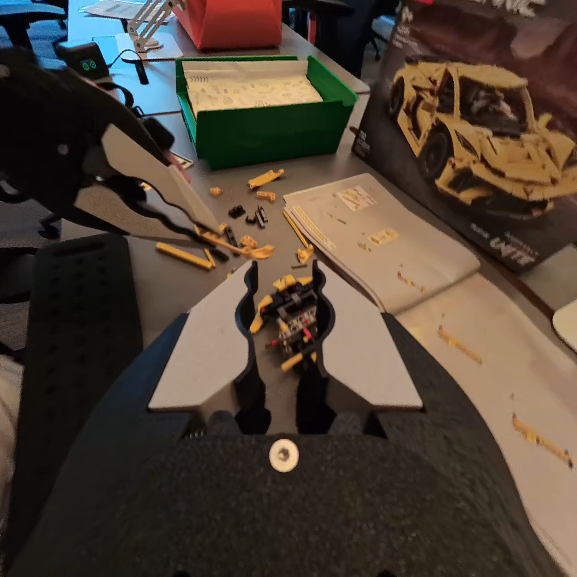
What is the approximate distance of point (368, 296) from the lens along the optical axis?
30.9 centimetres

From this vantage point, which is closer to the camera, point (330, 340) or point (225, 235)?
point (330, 340)

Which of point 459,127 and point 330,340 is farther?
point 459,127

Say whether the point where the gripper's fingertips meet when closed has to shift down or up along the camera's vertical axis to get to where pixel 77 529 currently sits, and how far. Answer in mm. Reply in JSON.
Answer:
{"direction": "down", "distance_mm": 56}

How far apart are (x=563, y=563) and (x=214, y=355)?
345 mm

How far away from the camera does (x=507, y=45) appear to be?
0.921 ft

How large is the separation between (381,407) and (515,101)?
16.82 inches

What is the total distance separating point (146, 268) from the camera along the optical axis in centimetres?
32.5

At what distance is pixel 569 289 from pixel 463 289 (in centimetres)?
17.5

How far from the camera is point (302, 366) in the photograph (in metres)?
0.262

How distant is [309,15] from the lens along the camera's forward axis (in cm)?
244.5

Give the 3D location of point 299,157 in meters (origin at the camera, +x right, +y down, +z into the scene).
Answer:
(0.023, -0.265, 0.489)

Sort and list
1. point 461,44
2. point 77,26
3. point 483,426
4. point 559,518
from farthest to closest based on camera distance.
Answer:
point 77,26
point 461,44
point 559,518
point 483,426

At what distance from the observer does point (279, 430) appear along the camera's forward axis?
23.8cm

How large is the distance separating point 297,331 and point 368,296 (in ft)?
0.353

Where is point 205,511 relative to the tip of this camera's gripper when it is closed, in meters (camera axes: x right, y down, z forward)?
(-0.014, 0.054, -0.110)

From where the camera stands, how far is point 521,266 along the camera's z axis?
0.356m

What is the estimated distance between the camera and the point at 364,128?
0.468 metres

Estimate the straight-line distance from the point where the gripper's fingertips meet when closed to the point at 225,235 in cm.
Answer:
24.2

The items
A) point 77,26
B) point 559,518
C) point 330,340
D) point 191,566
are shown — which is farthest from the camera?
point 77,26

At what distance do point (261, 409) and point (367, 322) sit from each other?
20.0 centimetres

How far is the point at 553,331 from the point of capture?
0.322 m

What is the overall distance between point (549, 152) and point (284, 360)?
39.8 cm

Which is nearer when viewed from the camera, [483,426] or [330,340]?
[483,426]

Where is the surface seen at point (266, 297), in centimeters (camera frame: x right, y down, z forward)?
(-2.8, 1.2, 29.8)

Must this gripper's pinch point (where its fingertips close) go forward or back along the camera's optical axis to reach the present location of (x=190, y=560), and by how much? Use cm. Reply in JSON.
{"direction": "back", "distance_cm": 11.5}

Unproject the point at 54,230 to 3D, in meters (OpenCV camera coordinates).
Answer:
(-1.086, -0.271, 1.124)
